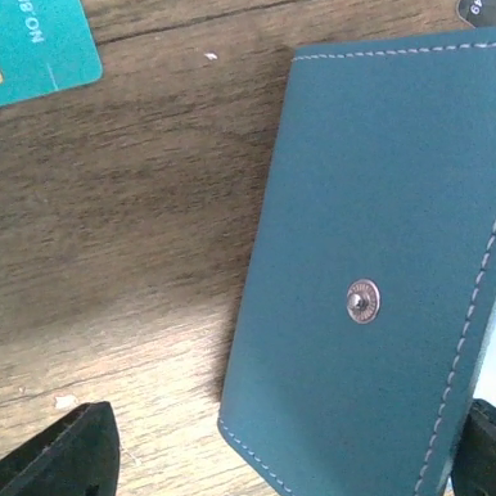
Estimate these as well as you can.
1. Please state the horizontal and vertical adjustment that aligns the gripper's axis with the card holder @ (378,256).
right: 0.7 in; up: 1.1 in
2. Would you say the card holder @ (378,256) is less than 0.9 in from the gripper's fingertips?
no
